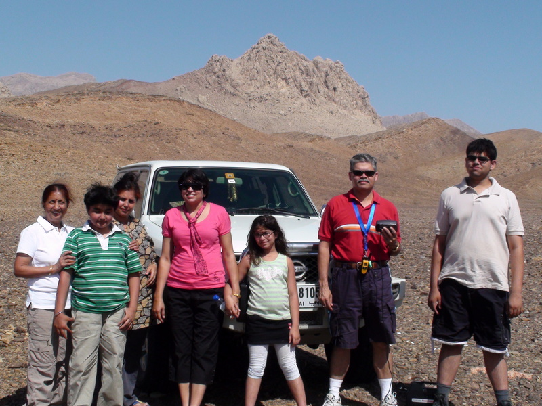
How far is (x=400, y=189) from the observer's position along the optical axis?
38.4 metres

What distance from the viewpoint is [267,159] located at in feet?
127

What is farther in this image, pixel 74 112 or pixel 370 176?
pixel 74 112

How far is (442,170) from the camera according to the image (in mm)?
51875

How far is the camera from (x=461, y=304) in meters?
4.01

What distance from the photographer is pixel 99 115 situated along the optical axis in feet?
128

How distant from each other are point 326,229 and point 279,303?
64cm

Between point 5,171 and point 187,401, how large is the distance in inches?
882

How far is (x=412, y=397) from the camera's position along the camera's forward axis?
4246 millimetres

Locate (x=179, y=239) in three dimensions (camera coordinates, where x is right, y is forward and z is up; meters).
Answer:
(-0.64, 4.02, -0.26)

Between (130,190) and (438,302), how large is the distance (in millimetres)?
2353

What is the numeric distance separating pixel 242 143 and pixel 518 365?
35765mm

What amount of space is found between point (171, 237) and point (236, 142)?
36.3 metres

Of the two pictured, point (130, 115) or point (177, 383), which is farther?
point (130, 115)

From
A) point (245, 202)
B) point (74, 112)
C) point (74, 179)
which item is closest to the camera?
point (245, 202)

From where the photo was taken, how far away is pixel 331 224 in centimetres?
419

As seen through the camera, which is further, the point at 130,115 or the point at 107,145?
the point at 130,115

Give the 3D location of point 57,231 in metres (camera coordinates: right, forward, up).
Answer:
(-1.45, 3.93, -0.19)

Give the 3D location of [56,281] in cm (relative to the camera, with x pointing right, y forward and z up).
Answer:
(-143, 384, -53)

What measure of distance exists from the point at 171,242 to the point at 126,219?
0.45 m

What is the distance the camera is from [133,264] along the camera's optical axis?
3.89 metres

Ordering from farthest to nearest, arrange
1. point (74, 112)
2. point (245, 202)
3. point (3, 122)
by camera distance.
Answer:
point (74, 112), point (3, 122), point (245, 202)

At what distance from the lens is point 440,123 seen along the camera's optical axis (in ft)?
228
